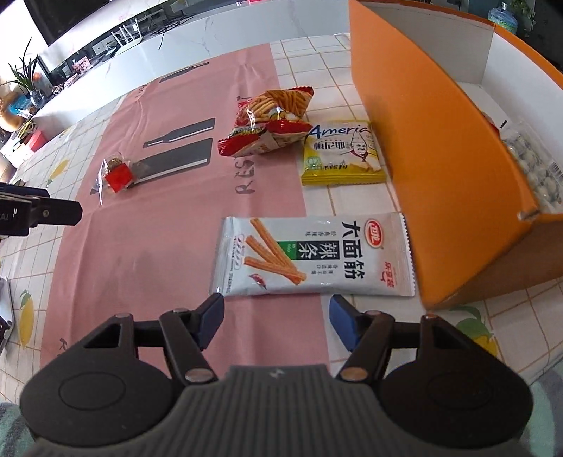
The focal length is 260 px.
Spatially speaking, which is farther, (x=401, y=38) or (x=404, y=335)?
(x=401, y=38)

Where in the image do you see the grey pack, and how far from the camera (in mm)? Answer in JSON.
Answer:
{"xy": [316, 256], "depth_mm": 173}

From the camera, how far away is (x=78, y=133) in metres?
0.391

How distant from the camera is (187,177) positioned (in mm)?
243

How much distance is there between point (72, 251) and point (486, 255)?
1.164 ft

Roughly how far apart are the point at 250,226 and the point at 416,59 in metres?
0.157

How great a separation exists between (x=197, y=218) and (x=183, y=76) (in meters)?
0.326

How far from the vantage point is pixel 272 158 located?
0.230 meters

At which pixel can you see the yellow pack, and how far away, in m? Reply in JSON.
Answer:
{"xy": [339, 154], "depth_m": 0.201}

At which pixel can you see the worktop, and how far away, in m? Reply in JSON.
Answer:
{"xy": [147, 274], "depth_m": 0.200}

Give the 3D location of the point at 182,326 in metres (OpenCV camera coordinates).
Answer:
(-0.032, 0.030, 0.082)

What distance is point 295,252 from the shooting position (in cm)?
17.6

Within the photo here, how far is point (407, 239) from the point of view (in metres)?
0.173

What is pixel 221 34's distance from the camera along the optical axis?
120.7 cm

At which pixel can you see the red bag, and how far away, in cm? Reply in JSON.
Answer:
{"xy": [271, 119], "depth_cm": 19.3}

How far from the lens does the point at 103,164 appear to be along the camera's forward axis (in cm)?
24.1

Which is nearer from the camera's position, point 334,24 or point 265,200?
point 265,200

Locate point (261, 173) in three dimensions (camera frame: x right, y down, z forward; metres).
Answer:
(-0.015, -0.056, 0.225)

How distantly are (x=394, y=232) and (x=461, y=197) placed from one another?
0.257 feet

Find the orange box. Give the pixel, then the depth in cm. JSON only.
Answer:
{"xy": [439, 168], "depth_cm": 11.7}

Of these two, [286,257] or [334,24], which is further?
[334,24]

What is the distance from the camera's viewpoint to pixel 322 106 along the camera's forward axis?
0.260 metres
